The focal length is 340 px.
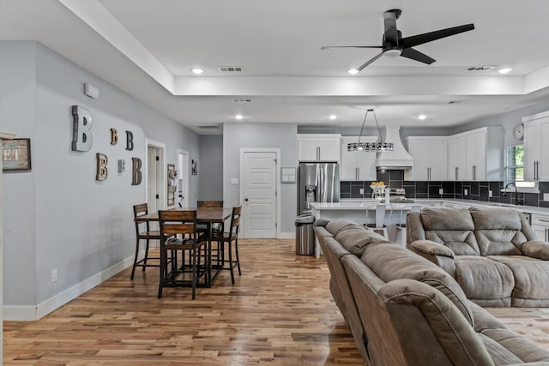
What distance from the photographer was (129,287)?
415 cm

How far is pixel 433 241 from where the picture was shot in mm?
3896

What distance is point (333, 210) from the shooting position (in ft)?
19.1

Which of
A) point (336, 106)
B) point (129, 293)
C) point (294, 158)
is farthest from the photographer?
point (294, 158)

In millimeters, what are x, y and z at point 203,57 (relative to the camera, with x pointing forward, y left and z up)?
(4277, 881, 1559)

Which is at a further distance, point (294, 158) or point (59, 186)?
point (294, 158)

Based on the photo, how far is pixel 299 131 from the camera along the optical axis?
323 inches

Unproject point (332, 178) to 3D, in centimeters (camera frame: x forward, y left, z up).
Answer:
(747, -126, 9)

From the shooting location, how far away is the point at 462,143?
24.4 ft

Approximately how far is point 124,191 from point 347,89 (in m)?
3.56

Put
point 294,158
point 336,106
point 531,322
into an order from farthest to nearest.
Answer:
point 294,158, point 336,106, point 531,322

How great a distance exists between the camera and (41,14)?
8.82ft

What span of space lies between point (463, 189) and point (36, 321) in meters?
8.27

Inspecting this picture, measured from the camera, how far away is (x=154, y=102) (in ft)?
18.3

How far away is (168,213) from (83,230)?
1070 mm

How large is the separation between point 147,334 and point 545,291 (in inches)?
150

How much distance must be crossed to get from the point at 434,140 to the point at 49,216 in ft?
25.1

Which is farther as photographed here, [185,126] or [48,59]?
[185,126]

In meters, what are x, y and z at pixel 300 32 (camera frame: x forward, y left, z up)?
(3.54, -0.27, 1.56)

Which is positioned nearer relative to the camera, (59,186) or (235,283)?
(59,186)

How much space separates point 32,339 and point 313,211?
4.45 meters

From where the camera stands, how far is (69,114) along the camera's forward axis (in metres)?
3.70

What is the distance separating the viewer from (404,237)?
560 centimetres
